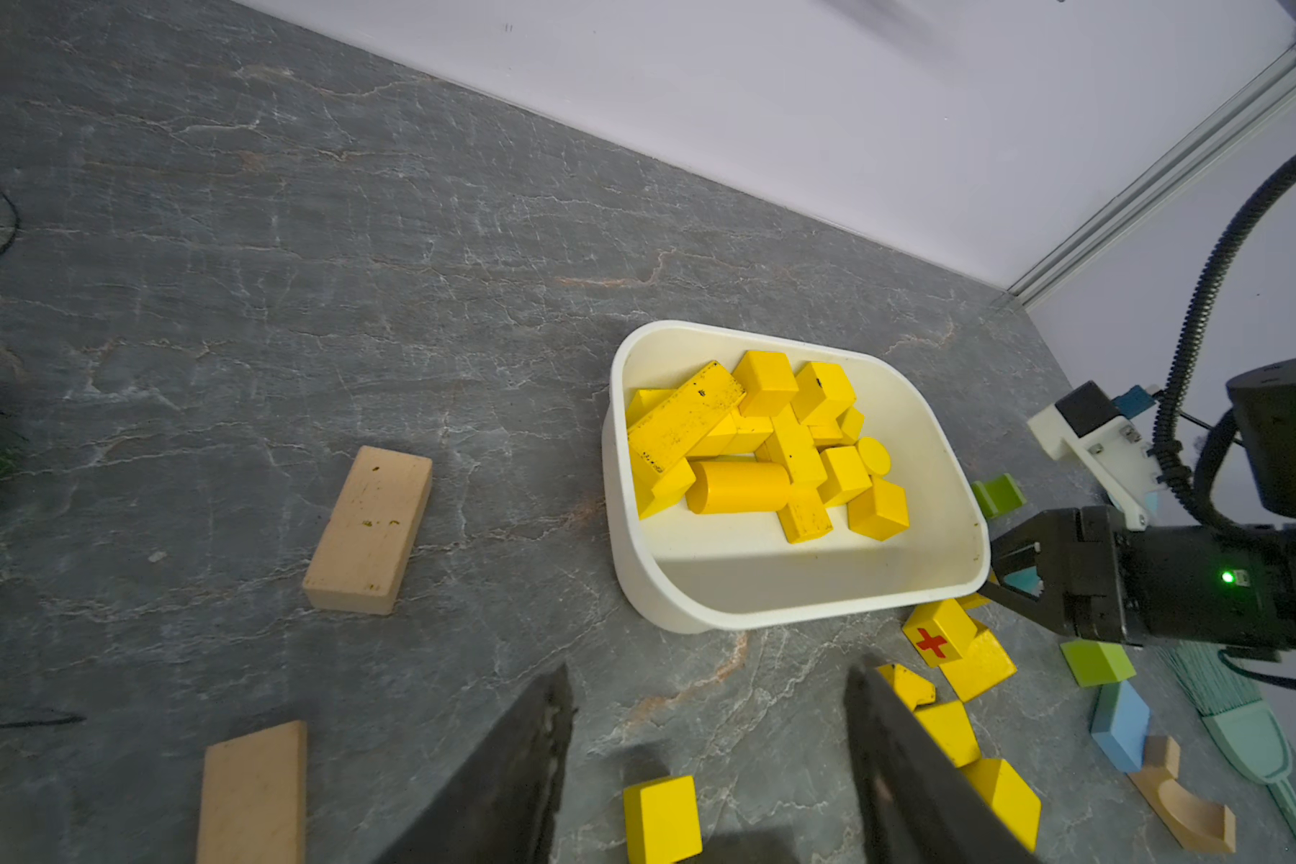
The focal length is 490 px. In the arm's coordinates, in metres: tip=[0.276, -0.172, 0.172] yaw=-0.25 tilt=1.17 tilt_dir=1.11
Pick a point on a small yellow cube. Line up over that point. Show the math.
Small yellow cube: pixel (659, 814)
Where the gripper would land: (535, 765)
Offset right in the picture ≈ 0.047 m
Offset up in the picture ≈ -0.016 m
Picture right, in the arm's axes = (cos(yaw), sin(yaw)) = (cos(-0.25), sin(-0.25)) = (0.969, -0.247)
Picture up, in the arm's axes = (-sin(yaw), cos(yaw)) = (0.247, 0.969)
Move = offset right × picture right + offset up × picture up = 0.047 × (0.969, -0.247) + (-0.016) × (0.247, 0.969) = (0.042, -0.027) m
Target = tip + move = (0.276, -0.172) + (0.042, -0.027) = (0.318, -0.199) m
Distance to move = √(0.042² + (-0.027)²) = 0.050 m
Lined up to begin with (within 0.02 m)? 0.050 ≥ 0.02, so no
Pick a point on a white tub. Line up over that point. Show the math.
White tub: pixel (708, 571)
Where the gripper would land: (535, 765)
Offset right in the picture ≈ 0.081 m
Offset up in the picture ≈ 0.092 m
Picture right, in the arm's axes = (cos(yaw), sin(yaw)) = (cos(-0.25), sin(-0.25)) = (0.969, -0.247)
Picture up, in the arm's axes = (-sin(yaw), cos(yaw)) = (0.247, 0.969)
Move = offset right × picture right + offset up × picture up = 0.081 × (0.969, -0.247) + 0.092 × (0.247, 0.969) = (0.101, 0.069) m
Target = tip + move = (0.276, -0.172) + (0.101, 0.069) = (0.377, -0.103) m
Distance to move = √(0.101² + 0.069²) = 0.122 m
Lined up to begin with (within 0.02 m)? 0.122 ≥ 0.02, so no
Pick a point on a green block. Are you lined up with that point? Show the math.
Green block: pixel (1096, 661)
Where the gripper would land: (535, 765)
Offset right in the picture ≈ 0.401 m
Offset up in the picture ≈ 0.070 m
Picture right, in the arm's axes = (cos(yaw), sin(yaw)) = (cos(-0.25), sin(-0.25)) = (0.969, -0.247)
Picture up, in the arm's axes = (-sin(yaw), cos(yaw)) = (0.247, 0.969)
Move = offset right × picture right + offset up × picture up = 0.401 × (0.969, -0.247) + 0.070 × (0.247, 0.969) = (0.406, -0.031) m
Target = tip + move = (0.276, -0.172) + (0.406, -0.031) = (0.682, -0.203) m
Distance to move = √(0.406² + (-0.031)²) = 0.407 m
Lined up (within 0.02 m)? 0.407 ≥ 0.02, so no
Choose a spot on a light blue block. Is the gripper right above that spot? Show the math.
Light blue block: pixel (1120, 721)
Where the gripper would land: (535, 765)
Offset right in the picture ≈ 0.411 m
Offset up in the picture ≈ 0.034 m
Picture right, in the arm's axes = (cos(yaw), sin(yaw)) = (cos(-0.25), sin(-0.25)) = (0.969, -0.247)
Picture up, in the arm's axes = (-sin(yaw), cos(yaw)) = (0.247, 0.969)
Move = offset right × picture right + offset up × picture up = 0.411 × (0.969, -0.247) + 0.034 × (0.247, 0.969) = (0.407, -0.069) m
Target = tip + move = (0.276, -0.172) + (0.407, -0.069) = (0.683, -0.241) m
Distance to move = √(0.407² + (-0.069)²) = 0.413 m
Lined up (within 0.02 m)? 0.413 ≥ 0.02, so no
